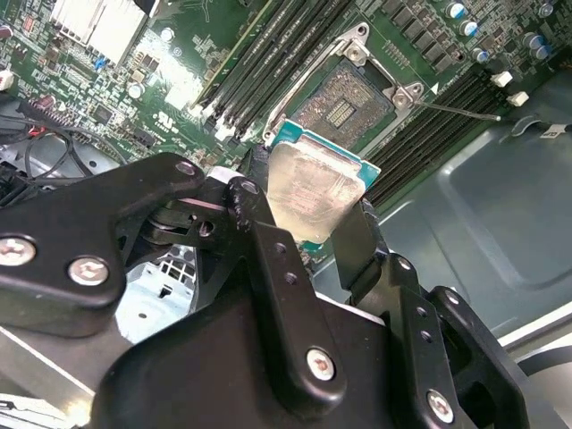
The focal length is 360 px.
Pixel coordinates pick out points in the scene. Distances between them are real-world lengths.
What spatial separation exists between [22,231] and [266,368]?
0.049 m

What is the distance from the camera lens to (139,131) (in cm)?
26.4

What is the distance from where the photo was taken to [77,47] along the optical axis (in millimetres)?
231

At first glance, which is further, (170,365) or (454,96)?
(454,96)

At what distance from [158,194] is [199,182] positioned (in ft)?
0.057

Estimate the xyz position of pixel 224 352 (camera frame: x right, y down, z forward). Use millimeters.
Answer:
(-11, 25, 63)

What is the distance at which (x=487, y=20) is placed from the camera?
219mm

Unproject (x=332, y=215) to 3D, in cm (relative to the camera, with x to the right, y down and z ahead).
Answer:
(2.1, 0.1, 15.4)

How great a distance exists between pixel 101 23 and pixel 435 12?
20.6 centimetres

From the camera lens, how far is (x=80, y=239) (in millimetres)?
65

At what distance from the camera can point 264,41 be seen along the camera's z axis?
0.226 m

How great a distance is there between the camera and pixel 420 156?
0.270 meters

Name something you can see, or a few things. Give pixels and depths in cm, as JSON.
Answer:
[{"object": "cpu", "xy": [313, 183], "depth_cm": 14.5}]

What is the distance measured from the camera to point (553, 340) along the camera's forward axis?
161 millimetres

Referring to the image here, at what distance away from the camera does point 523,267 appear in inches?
7.35

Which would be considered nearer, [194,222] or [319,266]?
[194,222]

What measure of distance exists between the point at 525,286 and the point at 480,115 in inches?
5.01

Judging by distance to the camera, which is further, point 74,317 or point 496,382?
point 496,382
